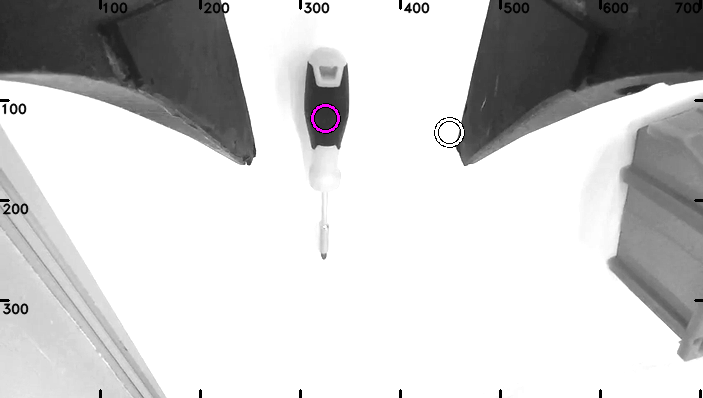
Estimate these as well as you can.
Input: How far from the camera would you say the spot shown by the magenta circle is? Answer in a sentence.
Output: Judging by eye, the spot shown by the magenta circle is 250 millimetres from the camera.
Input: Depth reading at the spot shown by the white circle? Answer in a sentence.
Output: The spot shown by the white circle is at a depth of 300 millimetres.
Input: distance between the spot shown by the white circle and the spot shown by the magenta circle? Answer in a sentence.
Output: The spot shown by the magenta circle lies at a distance from the spot shown by the white circle of about 112 millimetres.
